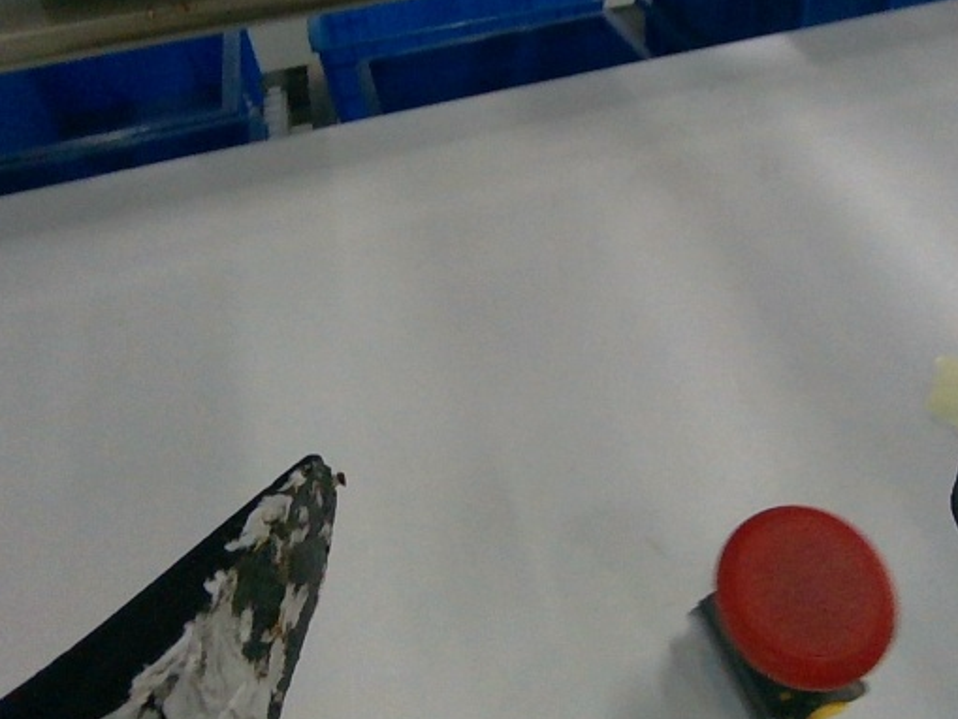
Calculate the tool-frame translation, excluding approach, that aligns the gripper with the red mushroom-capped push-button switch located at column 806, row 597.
Right 0.037 m, then down 0.063 m
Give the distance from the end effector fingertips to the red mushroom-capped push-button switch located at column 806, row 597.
Approx. 0.080 m
